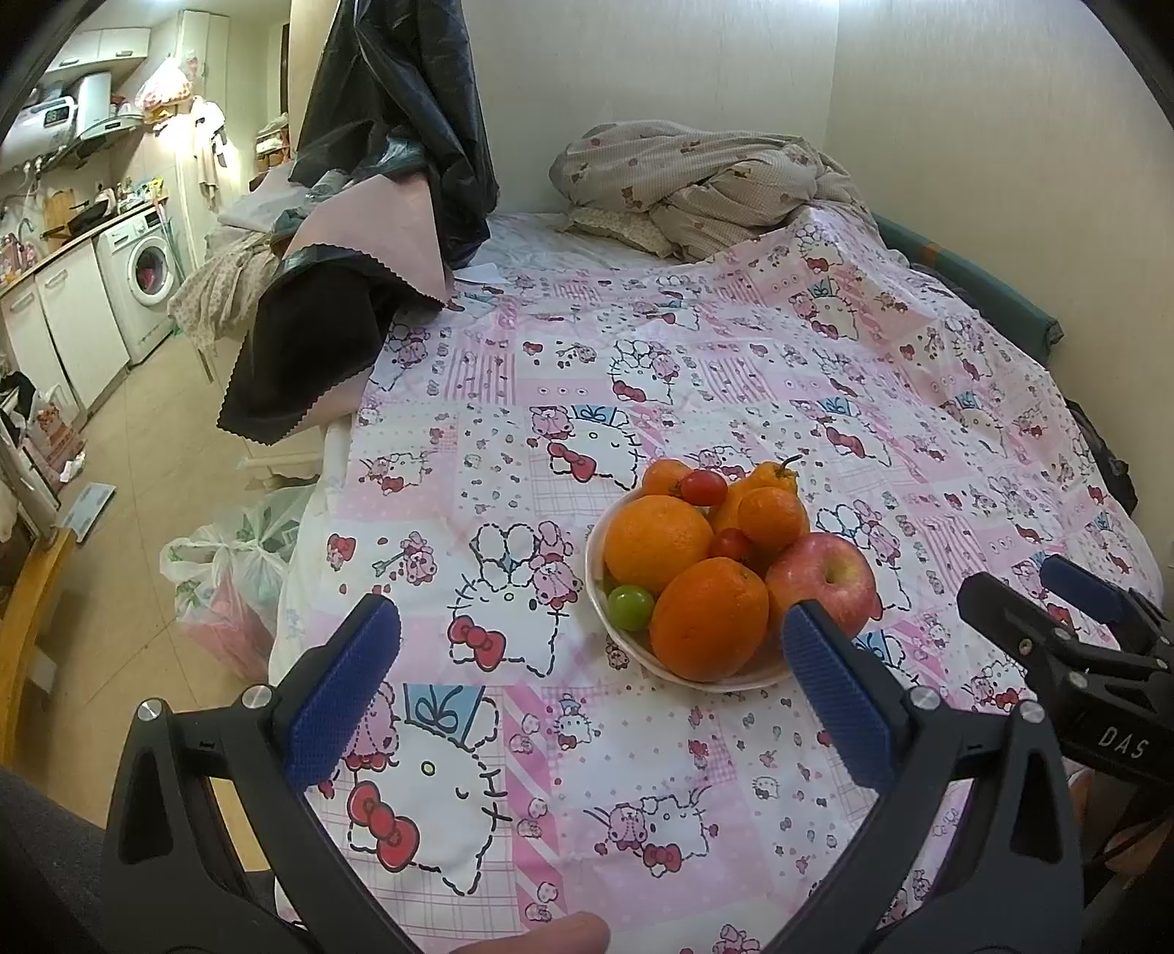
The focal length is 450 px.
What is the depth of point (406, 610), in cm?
30.0
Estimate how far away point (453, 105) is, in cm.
61.5
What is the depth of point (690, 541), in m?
0.304
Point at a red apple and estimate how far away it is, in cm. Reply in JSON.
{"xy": [826, 580], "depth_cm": 25.7}
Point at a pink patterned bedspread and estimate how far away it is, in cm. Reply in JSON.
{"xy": [734, 368], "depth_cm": 60.1}
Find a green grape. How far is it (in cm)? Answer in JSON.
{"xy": [629, 606], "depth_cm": 28.9}
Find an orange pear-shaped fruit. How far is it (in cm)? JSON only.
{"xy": [775, 474], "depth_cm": 31.7}
